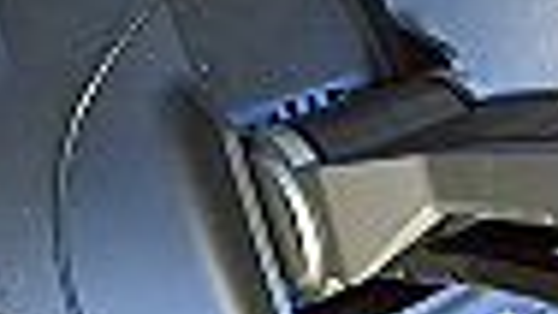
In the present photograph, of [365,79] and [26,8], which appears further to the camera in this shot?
[365,79]

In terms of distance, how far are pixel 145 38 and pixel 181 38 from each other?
0.03 meters

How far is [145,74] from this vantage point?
1.293 feet

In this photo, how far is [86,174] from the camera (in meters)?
0.36

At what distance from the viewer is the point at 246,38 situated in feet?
1.45

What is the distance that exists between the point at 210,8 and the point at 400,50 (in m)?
0.17

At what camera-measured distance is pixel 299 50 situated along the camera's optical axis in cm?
46.0

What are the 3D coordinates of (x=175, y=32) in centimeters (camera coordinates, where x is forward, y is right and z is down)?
(41.3, -8.2, -9.8)

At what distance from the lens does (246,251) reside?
0.38 m

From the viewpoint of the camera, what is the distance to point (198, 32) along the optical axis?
0.42 metres

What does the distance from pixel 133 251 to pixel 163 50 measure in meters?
0.15

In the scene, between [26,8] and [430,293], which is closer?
[26,8]

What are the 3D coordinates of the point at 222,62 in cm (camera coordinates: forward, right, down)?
(43.1, -4.6, -7.7)

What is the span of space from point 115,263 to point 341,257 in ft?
0.51

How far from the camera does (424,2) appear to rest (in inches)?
19.46

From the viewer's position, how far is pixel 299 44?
46.1 cm

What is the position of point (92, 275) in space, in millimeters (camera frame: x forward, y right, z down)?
(355, -129, 82)

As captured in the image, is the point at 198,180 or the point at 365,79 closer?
the point at 198,180

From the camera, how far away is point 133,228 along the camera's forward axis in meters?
0.37

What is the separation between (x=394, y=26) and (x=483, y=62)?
3.83 inches

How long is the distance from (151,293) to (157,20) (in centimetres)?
20.6
